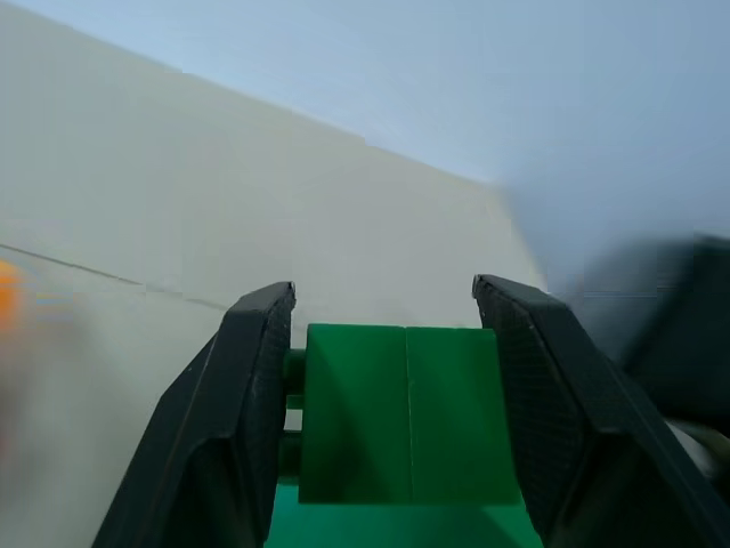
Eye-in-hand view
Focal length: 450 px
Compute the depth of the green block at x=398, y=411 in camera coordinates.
8.0 cm
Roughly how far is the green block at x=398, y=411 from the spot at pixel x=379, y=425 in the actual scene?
0.4 cm
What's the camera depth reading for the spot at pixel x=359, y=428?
7.9 cm
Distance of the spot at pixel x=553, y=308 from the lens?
7.7 cm
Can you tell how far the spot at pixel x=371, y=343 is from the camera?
8.4 cm
